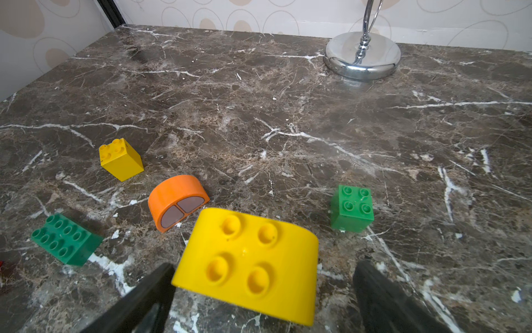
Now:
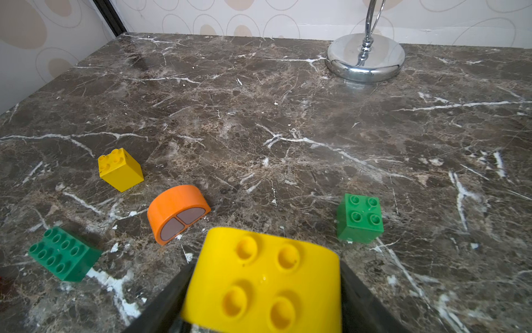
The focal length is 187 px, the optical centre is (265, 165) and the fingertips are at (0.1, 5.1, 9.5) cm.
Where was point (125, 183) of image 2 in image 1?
[125, 172]
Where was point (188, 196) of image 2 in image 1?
[187, 186]
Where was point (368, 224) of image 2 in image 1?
[360, 213]
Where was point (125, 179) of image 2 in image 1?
[126, 168]
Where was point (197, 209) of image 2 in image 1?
[197, 198]
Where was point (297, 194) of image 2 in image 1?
[293, 186]
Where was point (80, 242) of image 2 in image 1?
[82, 228]
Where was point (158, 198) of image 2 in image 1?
[158, 187]
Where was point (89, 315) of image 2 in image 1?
[91, 297]
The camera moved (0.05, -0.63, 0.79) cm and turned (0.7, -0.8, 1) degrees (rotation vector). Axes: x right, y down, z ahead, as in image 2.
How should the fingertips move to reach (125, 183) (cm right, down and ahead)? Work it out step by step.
Match in image 1: (125, 172)
Lens distortion: small
Corrected for the turn = (125, 172) rotated by (-0.7, 0.8, -1) degrees = (129, 177)
Shift in y = 177 - 183 = -6 px, too small to triangulate
Estimated depth ≈ 25.0 cm
Right of the camera ≈ -18.8 cm
Down from the camera ≈ 2.2 cm
Offset = (right, down, depth) - fingertips = (-18.8, 2.2, 25.0) - (0.1, 5.1, 9.5) = (-18.9, -2.9, 15.5) cm
Between the fingers? no
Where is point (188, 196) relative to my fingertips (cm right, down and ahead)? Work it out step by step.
Match in image 1: (187, 186)
Lens distortion: small
Corrected for the turn = (187, 186) rotated by (-0.7, 0.8, -1) degrees = (190, 190)
Shift in y = 190 - 196 = -6 px, too small to triangulate
Estimated depth ≈ 20.7 cm
Right of the camera ≈ -8.6 cm
Down from the camera ≈ 3.2 cm
Offset = (right, down, depth) - fingertips = (-8.6, 3.2, 20.7) - (0.1, 5.1, 9.5) = (-8.7, -1.9, 11.2) cm
Between the fingers? no
